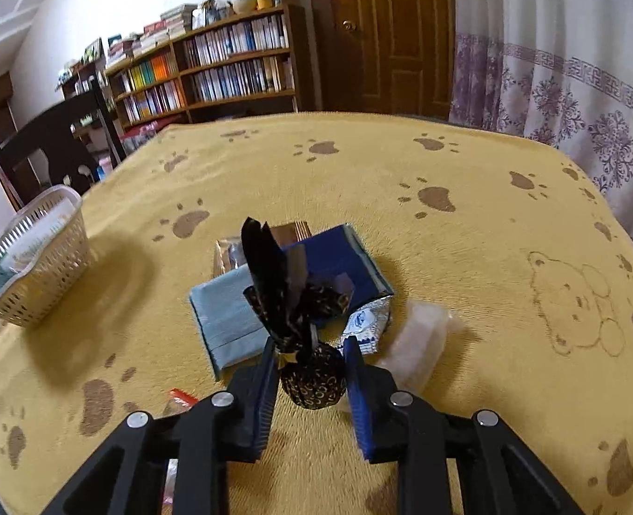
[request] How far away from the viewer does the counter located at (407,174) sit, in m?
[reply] 0.294m
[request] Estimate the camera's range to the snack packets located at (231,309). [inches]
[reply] 6.4in
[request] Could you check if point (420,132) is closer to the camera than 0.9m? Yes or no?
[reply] Yes
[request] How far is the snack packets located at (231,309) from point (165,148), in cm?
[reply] 39.7cm
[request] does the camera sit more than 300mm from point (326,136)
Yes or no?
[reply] Yes
